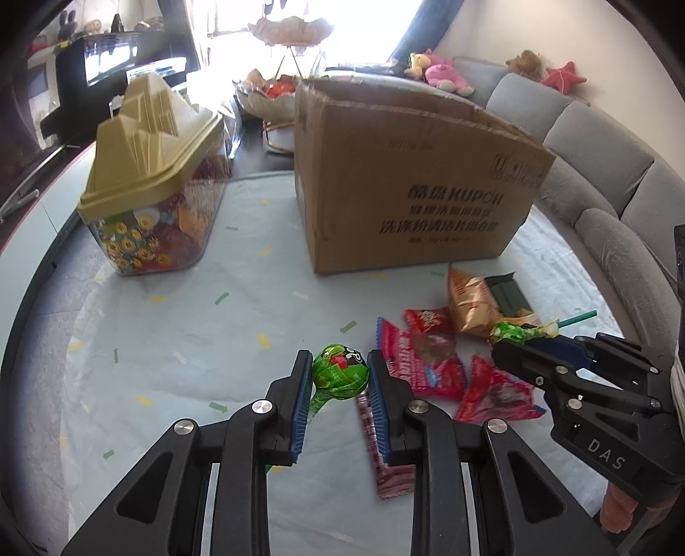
### Camera distance of the pale cloth at (171, 342)?
7.1 inches

### What is the depth value of the green lollipop at (341, 373)?
4.2 inches

### From the camera, how far is the dark striped wrapper at (390, 481)?
5.2 inches

### dist the dark striped wrapper at (390, 481) to the gold lid at (159, 188)?
10.4 inches

### For this image, determine the depth of the point at (346, 141).
5.5 inches

### What distance separates the gold lid at (159, 188) from the camera?
6.2 inches

### For this image, determine the depth of the point at (349, 512).
4.8 inches

